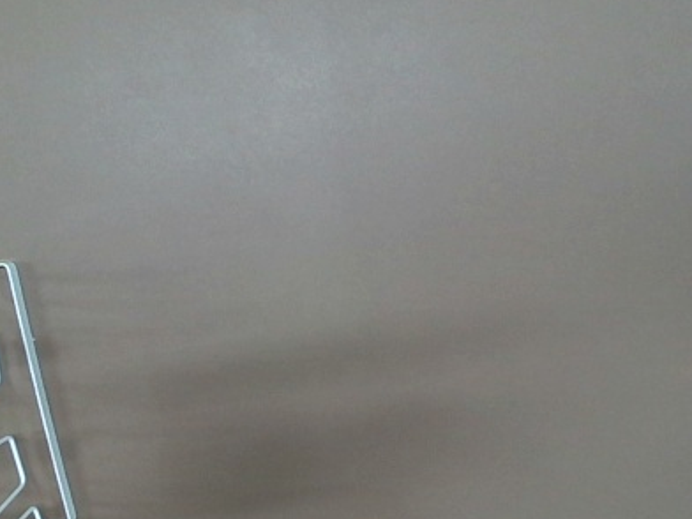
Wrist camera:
What distance is point [55, 352] from the camera at? No need to be exact. Tell me briefly. -> Somewhere near 535 mm.
i need the depth for point [595, 482]
No need to be exact. Tell me briefly. -> Approximately 579 mm.
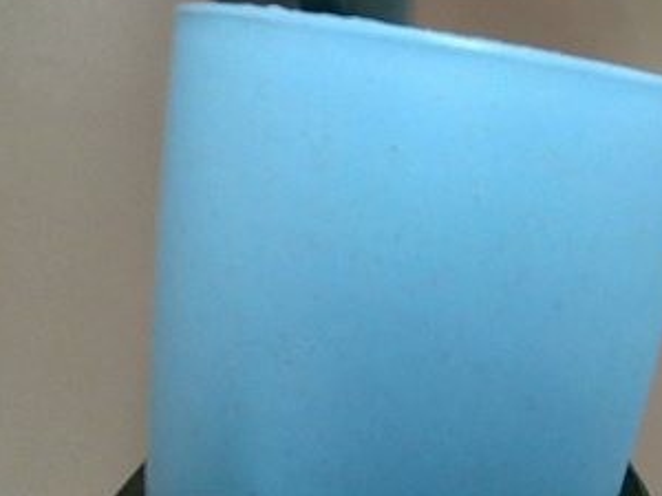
What distance is point [528, 320] from the camera at? No need to be exact. Tell me briefly. -> Somewhere near 93 mm.
i need the depth for point [623, 16]
No need to be exact. Tell me briefly. -> Approximately 676 mm.
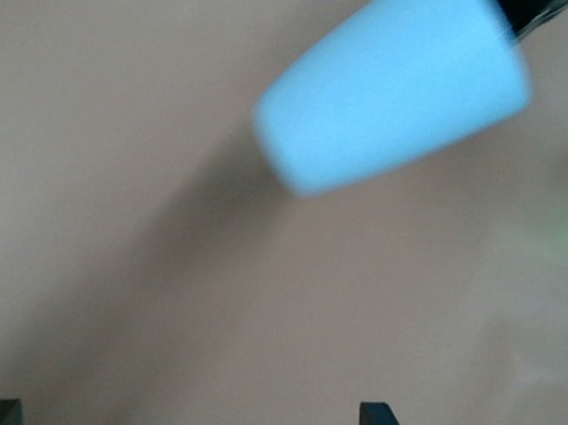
What distance is point [184, 192] from the camera at? No need to be exact. Tell me briefly. -> Somewhere near 513 mm.
i need the depth for point [170, 172]
No need to be exact. Tell me briefly. -> Approximately 508 mm.
